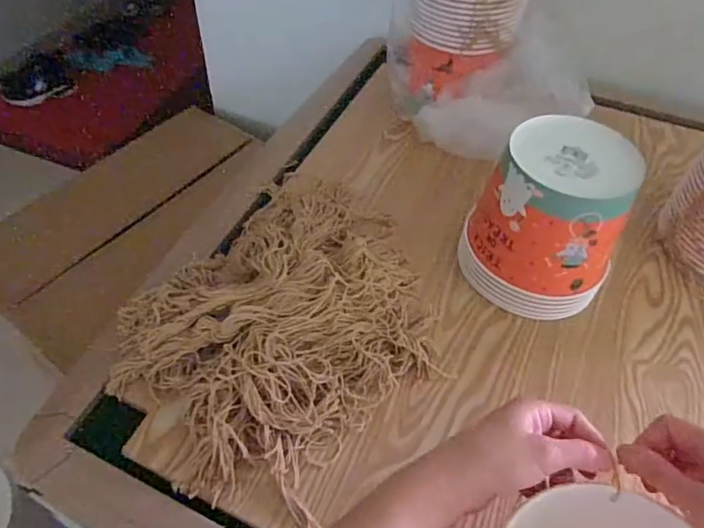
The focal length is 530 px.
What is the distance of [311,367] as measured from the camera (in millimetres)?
518

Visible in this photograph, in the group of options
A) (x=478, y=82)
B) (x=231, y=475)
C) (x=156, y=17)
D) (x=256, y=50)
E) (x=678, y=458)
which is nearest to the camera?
(x=678, y=458)

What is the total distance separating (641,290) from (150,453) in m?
0.565

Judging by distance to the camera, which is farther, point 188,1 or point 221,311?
point 188,1

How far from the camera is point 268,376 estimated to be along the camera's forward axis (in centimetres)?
49.4

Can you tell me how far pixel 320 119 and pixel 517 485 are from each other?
61.8 centimetres

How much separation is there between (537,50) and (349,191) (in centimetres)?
32.7

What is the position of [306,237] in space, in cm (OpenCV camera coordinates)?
(-5.2, -3.1, 60.8)

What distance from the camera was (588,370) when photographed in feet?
1.887

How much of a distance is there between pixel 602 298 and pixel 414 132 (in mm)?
350

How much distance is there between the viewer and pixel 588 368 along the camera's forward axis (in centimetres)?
57.7

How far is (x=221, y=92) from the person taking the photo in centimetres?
134.8

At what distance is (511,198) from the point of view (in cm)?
53.3

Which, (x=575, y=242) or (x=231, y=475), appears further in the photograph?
(x=575, y=242)

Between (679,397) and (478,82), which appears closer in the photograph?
(679,397)

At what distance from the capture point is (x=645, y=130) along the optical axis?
33.82 inches

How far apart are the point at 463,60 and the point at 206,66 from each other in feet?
2.536

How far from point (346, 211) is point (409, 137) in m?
0.195

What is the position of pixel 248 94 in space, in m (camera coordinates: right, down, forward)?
(-0.273, -0.444, 1.369)

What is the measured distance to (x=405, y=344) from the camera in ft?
1.811

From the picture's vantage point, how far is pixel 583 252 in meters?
0.535

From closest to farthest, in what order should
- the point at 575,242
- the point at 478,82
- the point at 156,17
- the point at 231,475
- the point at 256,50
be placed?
the point at 231,475 < the point at 575,242 < the point at 478,82 < the point at 156,17 < the point at 256,50

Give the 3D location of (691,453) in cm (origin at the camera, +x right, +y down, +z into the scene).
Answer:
(21.7, 12.1, 35.5)
